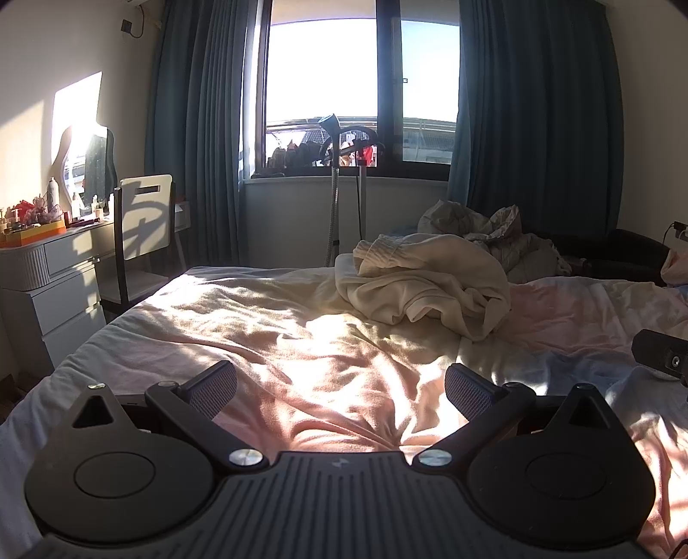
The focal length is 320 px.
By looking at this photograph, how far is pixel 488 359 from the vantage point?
17.73 inches

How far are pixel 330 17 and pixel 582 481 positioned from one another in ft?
7.621

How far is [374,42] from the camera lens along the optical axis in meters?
1.562

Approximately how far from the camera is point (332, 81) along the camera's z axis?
169.9 centimetres

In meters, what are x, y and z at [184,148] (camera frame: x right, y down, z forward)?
(-0.947, -0.847, 1.675)

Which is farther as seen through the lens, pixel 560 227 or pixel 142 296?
pixel 560 227

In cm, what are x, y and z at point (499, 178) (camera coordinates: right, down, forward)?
(87.3, -59.5, 154.0)

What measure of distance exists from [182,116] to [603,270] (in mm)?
2335

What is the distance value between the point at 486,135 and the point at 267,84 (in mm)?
1371

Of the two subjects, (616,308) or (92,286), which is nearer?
(616,308)

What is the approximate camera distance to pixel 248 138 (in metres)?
1.742

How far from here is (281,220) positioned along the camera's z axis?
5.965 feet

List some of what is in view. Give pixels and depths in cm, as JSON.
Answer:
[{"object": "cream garment", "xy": [430, 288], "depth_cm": 52.5}, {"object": "bed", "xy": [267, 344], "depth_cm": 46.3}]

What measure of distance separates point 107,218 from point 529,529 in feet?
4.897

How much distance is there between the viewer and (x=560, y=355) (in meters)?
0.439

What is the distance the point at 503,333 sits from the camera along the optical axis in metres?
0.537

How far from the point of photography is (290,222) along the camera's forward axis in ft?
5.959

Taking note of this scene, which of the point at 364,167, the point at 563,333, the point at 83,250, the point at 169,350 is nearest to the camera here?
the point at 169,350
